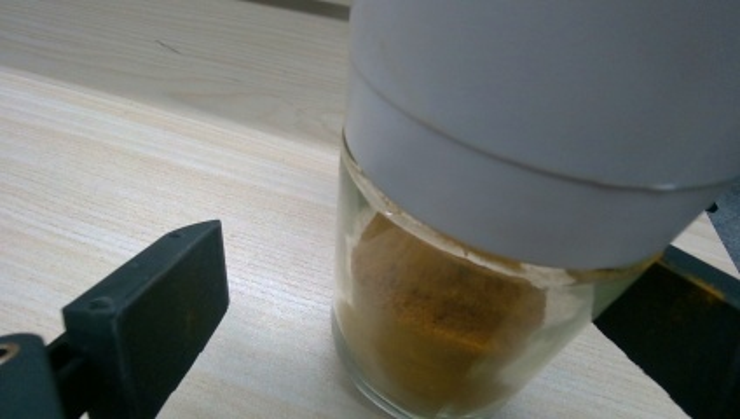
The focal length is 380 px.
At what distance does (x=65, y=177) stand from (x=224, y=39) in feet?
0.57

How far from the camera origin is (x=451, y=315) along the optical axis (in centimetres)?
7.8

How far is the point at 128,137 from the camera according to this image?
203 millimetres

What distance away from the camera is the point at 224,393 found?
120 millimetres

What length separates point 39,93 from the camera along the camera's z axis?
222mm

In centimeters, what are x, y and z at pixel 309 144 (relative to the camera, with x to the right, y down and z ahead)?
(-3.4, -3.7, 21.6)

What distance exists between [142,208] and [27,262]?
4.4 centimetres

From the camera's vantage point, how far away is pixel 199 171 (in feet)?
0.62

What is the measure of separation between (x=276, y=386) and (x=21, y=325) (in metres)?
0.09

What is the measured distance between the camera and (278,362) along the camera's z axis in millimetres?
128

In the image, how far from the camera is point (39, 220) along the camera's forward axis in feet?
0.52

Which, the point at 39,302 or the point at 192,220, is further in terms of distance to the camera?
the point at 192,220

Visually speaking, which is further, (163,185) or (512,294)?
(163,185)

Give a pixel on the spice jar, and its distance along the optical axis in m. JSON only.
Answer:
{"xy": [454, 341], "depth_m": 0.082}

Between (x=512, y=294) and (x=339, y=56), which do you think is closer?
(x=512, y=294)

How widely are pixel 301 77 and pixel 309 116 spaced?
5.0cm

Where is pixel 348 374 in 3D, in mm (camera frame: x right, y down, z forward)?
(-7, 55, 127)

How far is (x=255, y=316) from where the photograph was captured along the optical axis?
5.46 inches
